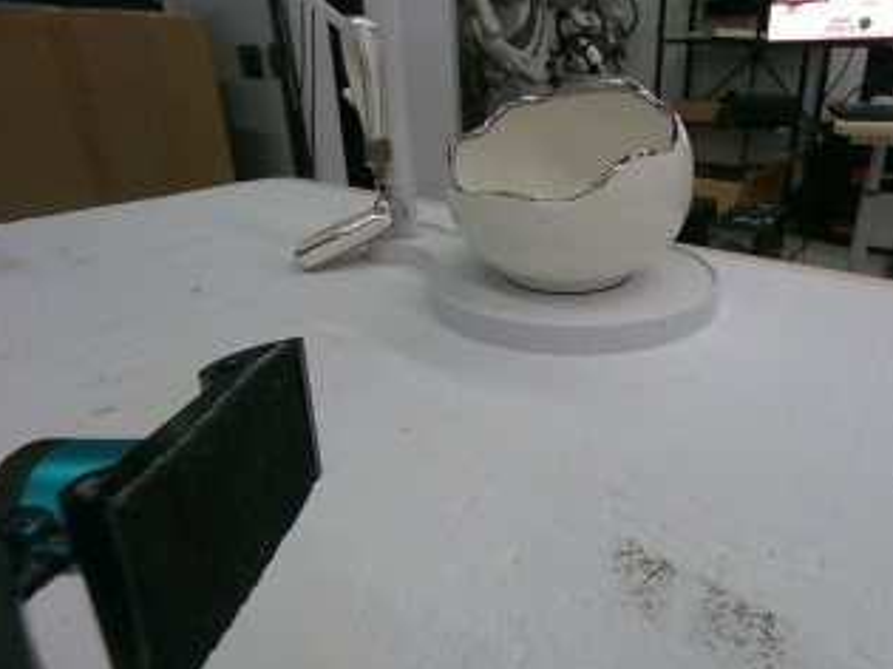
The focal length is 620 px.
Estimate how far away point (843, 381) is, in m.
0.27
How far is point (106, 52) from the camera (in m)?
1.61
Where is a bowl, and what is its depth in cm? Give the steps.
Pixel: (551, 231)
Edges: (459, 228), (690, 151)
Span in pixels = √((690 − 459)² + (228 − 151)²) = 243 px
Real span ≈ 12.2 cm
Depth = focal length × real span ÷ span in pixels = 620 × 12.2 ÷ 243 = 31.1 cm
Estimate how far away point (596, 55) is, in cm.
302.3
